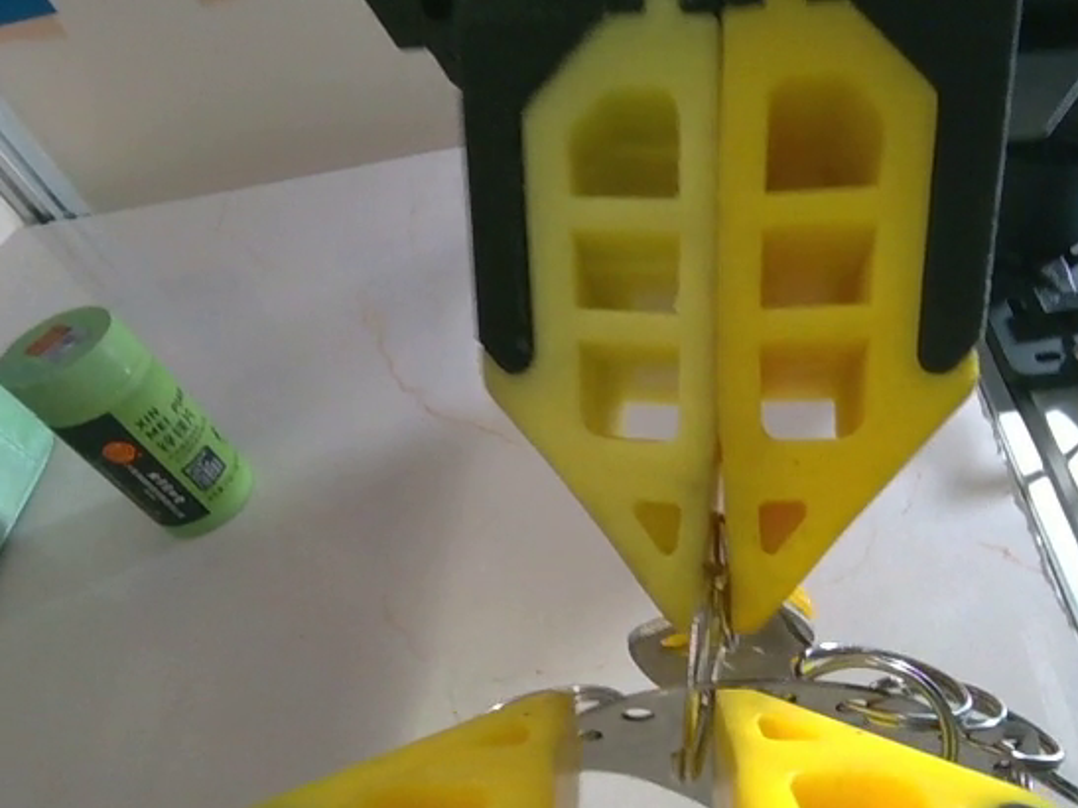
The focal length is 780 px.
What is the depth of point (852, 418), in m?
0.083
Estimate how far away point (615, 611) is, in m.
0.307
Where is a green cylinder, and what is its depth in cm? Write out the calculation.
Position in the image: (81, 371)
Edge pixels: (92, 463), (171, 375)
Apparent span = sqrt((171 - 92)^2 + (463 - 375)^2) = 118 px
Actual span ≈ 5.0 cm
Depth = focal length * actual span / apparent span = 780 * 5.0 / 118 = 33.1 cm
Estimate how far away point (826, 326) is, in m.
0.077
